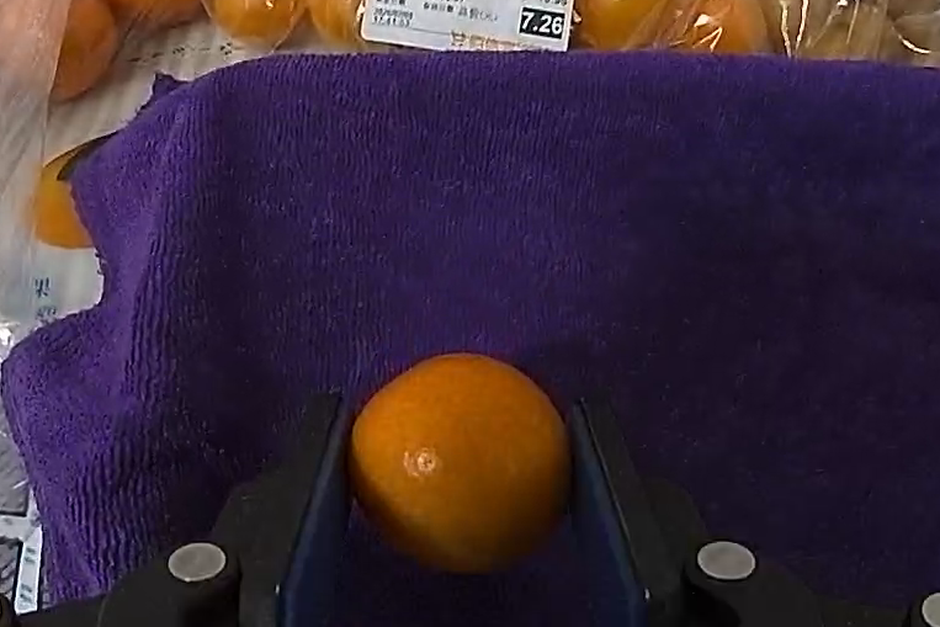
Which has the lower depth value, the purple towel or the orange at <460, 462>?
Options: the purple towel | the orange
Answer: the orange
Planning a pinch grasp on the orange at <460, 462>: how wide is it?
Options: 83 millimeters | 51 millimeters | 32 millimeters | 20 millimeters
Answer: 32 millimeters
